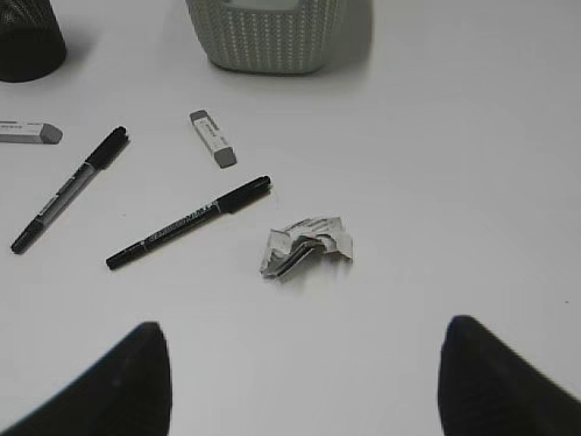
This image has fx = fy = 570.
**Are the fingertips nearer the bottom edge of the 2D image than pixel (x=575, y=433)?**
no

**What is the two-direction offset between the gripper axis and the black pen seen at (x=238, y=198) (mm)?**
49 left / 77 down

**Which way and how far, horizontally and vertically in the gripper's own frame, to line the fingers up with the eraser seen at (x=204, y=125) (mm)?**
82 left / 37 down

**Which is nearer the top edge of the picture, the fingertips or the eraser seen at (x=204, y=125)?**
the eraser seen at (x=204, y=125)

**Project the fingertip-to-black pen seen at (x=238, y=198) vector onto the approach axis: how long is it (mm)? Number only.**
319

